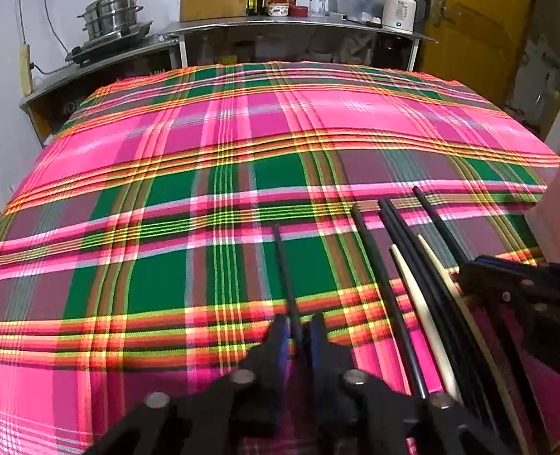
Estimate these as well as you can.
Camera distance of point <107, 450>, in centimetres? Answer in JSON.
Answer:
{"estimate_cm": 4.1}
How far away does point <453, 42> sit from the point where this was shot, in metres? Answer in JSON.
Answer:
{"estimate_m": 1.012}
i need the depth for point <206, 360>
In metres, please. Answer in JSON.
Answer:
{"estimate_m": 0.112}
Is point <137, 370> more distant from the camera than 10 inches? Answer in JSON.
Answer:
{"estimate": false}
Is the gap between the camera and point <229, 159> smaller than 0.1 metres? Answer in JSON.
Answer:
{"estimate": false}
